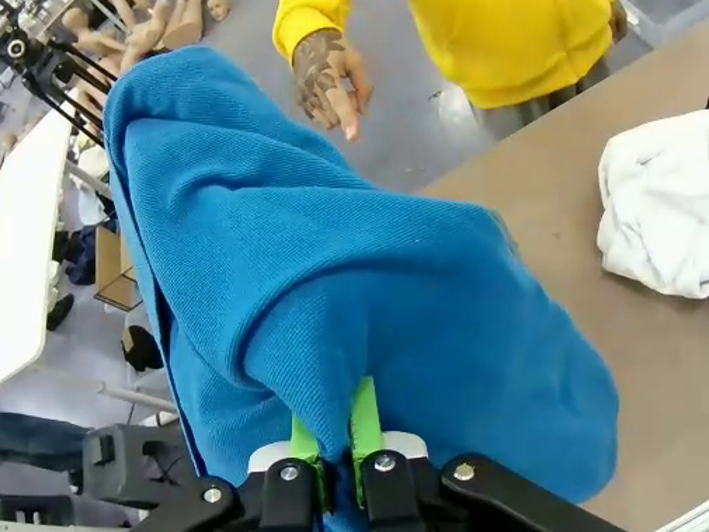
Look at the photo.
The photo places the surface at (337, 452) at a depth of 0.4 ft.
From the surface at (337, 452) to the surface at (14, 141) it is 16.7 ft.
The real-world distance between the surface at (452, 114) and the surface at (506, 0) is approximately 4.0 ft.
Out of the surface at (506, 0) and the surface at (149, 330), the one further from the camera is the surface at (149, 330).
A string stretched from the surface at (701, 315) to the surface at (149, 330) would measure 6.8 ft.
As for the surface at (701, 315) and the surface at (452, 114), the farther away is the surface at (452, 114).
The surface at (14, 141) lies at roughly 12.8 ft from the camera.
